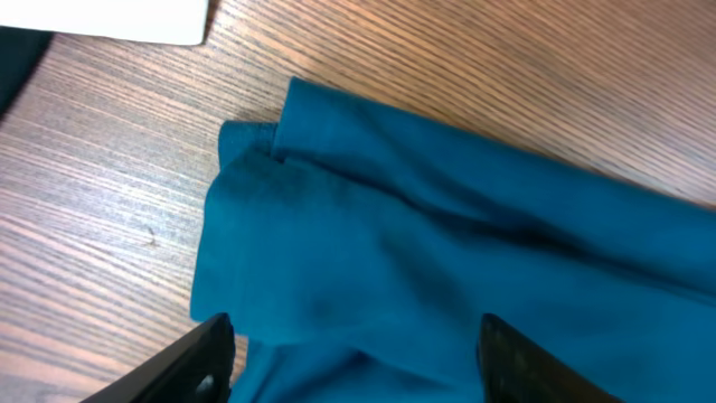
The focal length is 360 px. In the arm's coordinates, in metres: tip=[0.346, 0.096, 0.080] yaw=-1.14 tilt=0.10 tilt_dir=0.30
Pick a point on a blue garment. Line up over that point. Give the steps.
Blue garment: pixel (394, 227)
Where the gripper would land: (354, 236)
Error right in the picture ≈ 0.017 m
Error up in the picture ≈ 0.001 m
Picture right, in the arm's axes = (cos(yaw), sin(yaw)) = (cos(-1.14), sin(-1.14)) = (0.418, -0.909)
Picture up, in the arm's axes = (-sin(yaw), cos(yaw)) = (0.909, 0.418)
Move = error right × picture right + error up × picture up = 0.017 × (0.418, -0.909) + 0.001 × (0.909, 0.418) = (0.008, -0.015) m
New position = tip + move = (0.346, 0.096) + (0.008, -0.015) = (0.354, 0.081) m
Distance to move = √(0.008² + (-0.015)²) = 0.017 m
Already lined up (within 0.02 m)? 0.017 < 0.02, so yes
